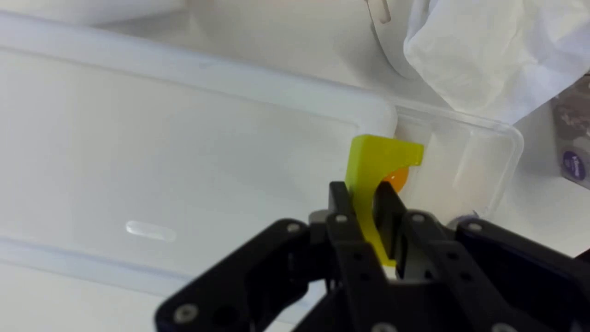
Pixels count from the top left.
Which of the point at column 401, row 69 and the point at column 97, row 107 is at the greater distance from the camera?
Farther: the point at column 401, row 69
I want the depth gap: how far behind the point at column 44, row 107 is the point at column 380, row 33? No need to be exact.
Depth difference is 8 centimeters.
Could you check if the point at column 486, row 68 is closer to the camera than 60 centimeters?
Yes.
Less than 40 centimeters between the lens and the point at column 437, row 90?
Yes.
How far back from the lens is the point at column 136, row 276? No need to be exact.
The camera is 28 centimeters from the point at column 136, row 276.
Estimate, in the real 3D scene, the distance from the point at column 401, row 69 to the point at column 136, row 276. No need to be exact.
Around 31 centimeters, point to point.
